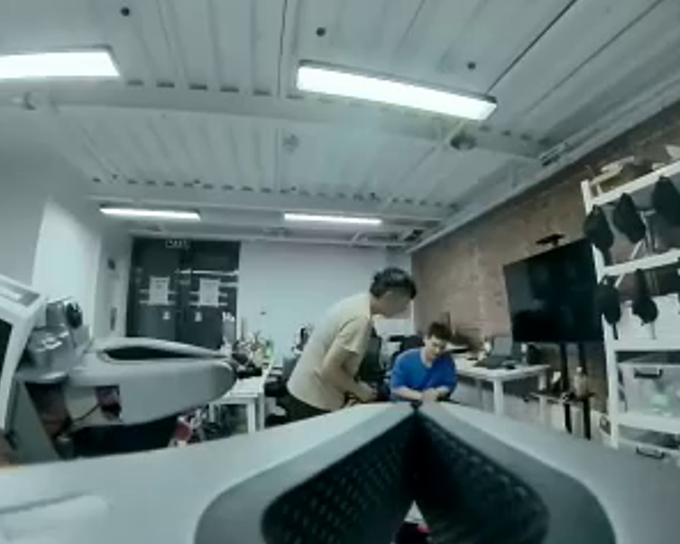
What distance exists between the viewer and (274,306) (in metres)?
5.277

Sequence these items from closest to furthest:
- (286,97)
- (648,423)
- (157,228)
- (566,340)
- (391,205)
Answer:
(648,423)
(566,340)
(286,97)
(391,205)
(157,228)

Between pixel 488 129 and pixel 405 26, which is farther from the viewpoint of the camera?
pixel 488 129

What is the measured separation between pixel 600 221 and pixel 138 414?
2.009m

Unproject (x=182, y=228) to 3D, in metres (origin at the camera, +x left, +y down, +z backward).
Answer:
(2.369, -0.613, -5.128)

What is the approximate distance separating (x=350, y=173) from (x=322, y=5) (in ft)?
7.359

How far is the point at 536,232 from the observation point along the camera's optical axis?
290.9 centimetres

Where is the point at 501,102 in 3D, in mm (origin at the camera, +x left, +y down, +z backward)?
(-1209, -1309, -2259)

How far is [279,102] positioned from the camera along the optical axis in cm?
240.0

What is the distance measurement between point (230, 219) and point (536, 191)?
12.760ft

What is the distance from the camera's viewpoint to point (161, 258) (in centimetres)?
534.3

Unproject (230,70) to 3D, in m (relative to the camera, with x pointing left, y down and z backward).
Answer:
(0.792, -1.343, -2.145)

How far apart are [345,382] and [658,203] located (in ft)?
5.693

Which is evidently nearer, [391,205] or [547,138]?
[547,138]

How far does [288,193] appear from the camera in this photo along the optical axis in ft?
14.361

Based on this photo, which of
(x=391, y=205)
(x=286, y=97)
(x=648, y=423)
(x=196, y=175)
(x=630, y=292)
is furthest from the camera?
(x=391, y=205)

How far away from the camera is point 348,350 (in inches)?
65.09

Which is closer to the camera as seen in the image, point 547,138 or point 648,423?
point 648,423

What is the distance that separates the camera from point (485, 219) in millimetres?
3815

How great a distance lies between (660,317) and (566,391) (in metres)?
1.109

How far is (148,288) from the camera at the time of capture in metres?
5.300

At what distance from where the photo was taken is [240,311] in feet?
17.208

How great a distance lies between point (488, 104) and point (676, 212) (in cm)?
118.8
